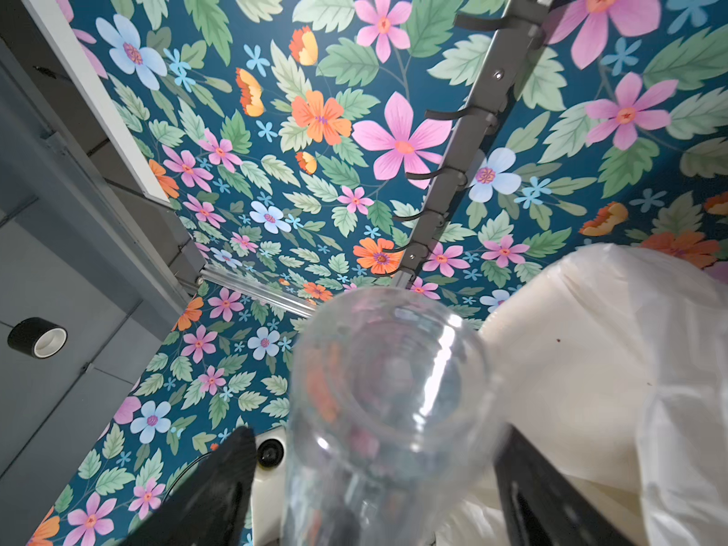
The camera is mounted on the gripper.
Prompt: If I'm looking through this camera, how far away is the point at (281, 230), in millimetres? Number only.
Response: 656

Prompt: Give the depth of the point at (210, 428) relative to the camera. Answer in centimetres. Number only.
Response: 76.2

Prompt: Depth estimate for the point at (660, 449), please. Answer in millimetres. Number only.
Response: 123

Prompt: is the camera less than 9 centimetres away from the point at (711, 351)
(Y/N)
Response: N.

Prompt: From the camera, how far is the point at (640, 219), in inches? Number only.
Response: 15.1

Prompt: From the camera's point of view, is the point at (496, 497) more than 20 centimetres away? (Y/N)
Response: Y.

